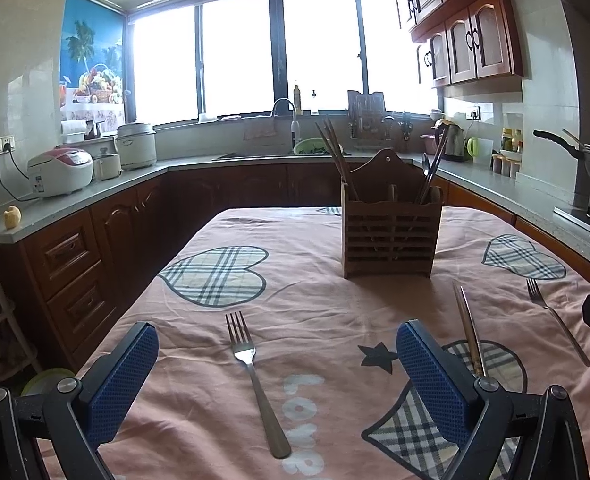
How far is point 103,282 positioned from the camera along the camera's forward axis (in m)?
1.023

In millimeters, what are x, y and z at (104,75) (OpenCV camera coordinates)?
(-1458, -1289, 1635)

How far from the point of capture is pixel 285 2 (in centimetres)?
179.1

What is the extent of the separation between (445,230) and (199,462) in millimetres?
631

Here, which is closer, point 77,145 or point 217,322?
point 217,322

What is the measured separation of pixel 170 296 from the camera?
379 mm

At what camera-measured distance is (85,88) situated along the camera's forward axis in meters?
1.458

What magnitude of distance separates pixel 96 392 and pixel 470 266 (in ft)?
1.749

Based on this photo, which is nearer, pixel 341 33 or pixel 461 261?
pixel 461 261

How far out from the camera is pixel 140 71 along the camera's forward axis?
198.8 cm

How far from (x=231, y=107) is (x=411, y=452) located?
2412mm

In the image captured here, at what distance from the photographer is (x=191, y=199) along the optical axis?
5.413ft

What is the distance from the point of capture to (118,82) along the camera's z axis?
1.843 metres

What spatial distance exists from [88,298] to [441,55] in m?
2.279

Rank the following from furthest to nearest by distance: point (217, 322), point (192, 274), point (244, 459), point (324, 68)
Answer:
1. point (324, 68)
2. point (192, 274)
3. point (217, 322)
4. point (244, 459)

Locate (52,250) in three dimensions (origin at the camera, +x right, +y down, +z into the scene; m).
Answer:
(-0.806, 0.035, 0.726)

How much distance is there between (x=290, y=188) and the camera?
161.7cm

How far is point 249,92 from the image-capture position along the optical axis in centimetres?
210.5

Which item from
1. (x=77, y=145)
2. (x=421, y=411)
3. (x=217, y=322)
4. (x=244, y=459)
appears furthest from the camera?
(x=77, y=145)

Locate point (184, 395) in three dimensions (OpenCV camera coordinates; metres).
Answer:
(-0.100, 0.144, 0.229)

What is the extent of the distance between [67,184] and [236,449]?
129.6 cm

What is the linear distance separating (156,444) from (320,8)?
8.636 ft

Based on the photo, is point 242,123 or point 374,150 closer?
point 374,150
